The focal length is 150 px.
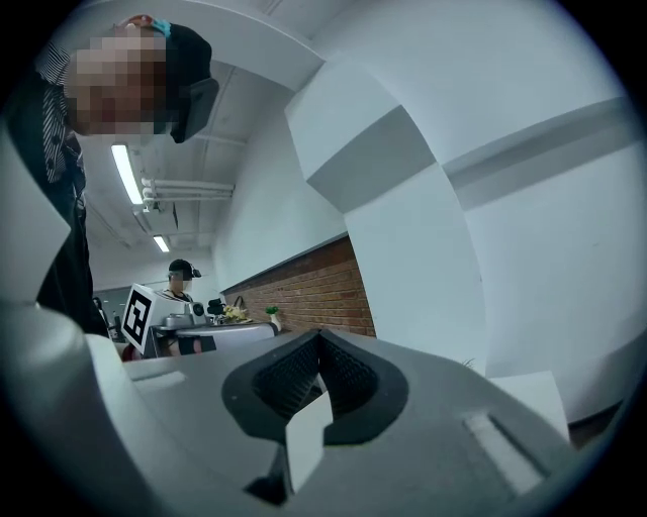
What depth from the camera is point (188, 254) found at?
12.659 ft

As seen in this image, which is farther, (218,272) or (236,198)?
(218,272)

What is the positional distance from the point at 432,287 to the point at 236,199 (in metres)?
2.291

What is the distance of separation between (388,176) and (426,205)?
15.1 centimetres

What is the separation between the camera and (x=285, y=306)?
4.855 ft

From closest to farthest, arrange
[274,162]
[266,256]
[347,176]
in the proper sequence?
[347,176]
[274,162]
[266,256]

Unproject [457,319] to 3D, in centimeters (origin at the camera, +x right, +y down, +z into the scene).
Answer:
(41.7, 20.0, 35.8)

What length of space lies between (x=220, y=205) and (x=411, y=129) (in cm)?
337.8

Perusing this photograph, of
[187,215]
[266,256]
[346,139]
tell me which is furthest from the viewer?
[187,215]

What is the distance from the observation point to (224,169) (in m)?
1.869

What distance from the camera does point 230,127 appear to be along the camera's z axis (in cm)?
130.9

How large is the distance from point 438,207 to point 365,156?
269 millimetres

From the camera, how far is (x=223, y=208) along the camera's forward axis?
8.143 feet

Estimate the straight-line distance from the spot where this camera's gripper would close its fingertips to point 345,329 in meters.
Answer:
0.971

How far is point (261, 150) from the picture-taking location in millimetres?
1257

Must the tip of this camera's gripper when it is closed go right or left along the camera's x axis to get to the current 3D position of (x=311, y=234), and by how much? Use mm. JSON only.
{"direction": "left", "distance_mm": 49}

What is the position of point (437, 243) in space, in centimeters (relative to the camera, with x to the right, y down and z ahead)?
(34.5, -3.2, 39.3)

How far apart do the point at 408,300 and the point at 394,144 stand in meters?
0.496

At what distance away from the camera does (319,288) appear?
1079 millimetres

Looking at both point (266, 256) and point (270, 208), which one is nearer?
point (270, 208)

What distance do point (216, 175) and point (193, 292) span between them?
12.384 feet

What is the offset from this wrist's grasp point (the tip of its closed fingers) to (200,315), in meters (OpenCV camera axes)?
(-0.149, 0.026, 0.053)

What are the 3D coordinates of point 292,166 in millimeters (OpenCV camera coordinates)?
(-194, -595, 932)

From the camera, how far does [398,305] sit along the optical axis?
502mm

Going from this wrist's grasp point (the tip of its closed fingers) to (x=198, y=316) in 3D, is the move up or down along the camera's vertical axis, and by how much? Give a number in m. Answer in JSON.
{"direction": "down", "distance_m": 0.026}

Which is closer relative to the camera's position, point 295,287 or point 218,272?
point 295,287

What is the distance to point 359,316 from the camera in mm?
862
